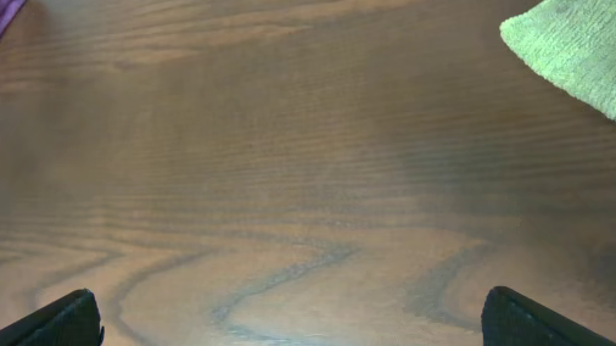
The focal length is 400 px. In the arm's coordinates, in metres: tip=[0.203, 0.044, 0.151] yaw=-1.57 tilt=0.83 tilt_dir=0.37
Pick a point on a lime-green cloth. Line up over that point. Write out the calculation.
Lime-green cloth: at (593, 39)
Going straight down, the gripper lands at: (385, 314)
Error right in the image ≈ 0.130 m
Error up in the image ≈ 0.148 m
Image right, in the arm's axes = (cos(yaw), sin(yaw)) = (cos(-1.57), sin(-1.57)) = (0.001, -1.000)
Image up, in the arm's axes = (-sin(yaw), cos(yaw)) = (1.000, 0.001)
Move = error right × image right + error up × image up = 0.130 × (0.001, -1.000) + 0.148 × (1.000, 0.001) = (0.148, -0.130) m
Goal = tip + move = (0.203, 0.044) + (0.148, -0.130) = (0.351, -0.086) m
Length of the move = √(0.148² + (-0.130)²) = 0.197 m
Lined up to begin with (within 0.02 m)? 0.197 ≥ 0.02, so no
